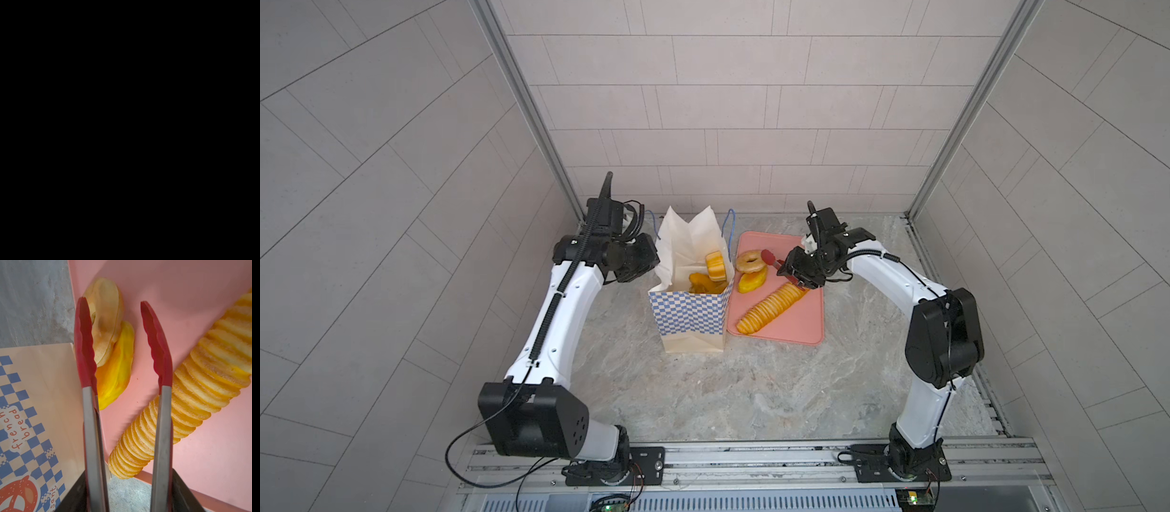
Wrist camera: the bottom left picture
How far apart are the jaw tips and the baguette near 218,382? 0.11 m.
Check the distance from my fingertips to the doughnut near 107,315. 0.14 m.
